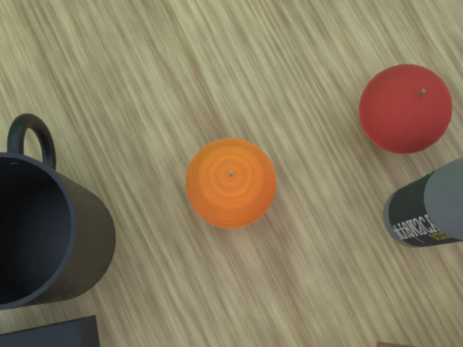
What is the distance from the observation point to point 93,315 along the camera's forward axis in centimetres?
39.4

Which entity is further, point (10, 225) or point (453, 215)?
point (10, 225)

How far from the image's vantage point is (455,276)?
405mm

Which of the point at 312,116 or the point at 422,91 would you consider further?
the point at 312,116

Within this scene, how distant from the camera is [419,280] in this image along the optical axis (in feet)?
1.327

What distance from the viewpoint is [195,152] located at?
424 mm

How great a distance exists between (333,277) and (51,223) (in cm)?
21.9

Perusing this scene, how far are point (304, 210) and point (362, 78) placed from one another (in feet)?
0.391

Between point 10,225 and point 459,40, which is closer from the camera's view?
point 10,225

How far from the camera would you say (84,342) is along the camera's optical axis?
35.8 centimetres

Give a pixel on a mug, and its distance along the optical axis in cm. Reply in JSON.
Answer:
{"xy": [47, 225], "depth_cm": 40.9}

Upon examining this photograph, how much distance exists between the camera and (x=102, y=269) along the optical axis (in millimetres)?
390

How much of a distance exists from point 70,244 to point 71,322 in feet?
0.256

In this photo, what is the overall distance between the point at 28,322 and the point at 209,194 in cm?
17.3

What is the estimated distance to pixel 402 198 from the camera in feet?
1.211

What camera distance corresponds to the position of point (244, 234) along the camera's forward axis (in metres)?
0.411

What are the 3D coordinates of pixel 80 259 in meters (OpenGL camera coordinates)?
(-0.092, -0.053, -0.327)

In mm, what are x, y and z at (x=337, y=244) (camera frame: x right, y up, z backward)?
(81, -55, -410)
